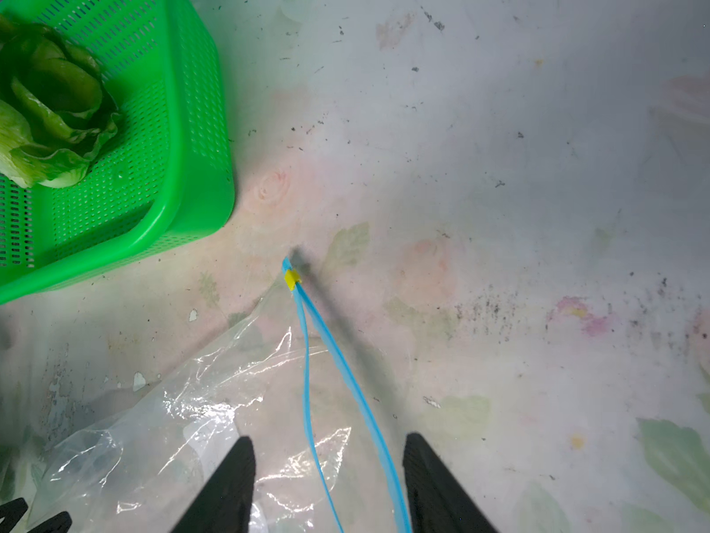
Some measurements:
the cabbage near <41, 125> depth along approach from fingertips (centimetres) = 25
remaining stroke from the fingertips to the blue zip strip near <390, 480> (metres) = 0.07
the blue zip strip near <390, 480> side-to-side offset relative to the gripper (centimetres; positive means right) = +5
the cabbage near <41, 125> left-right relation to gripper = left
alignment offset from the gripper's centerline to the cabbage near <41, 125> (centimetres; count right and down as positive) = -27, -8
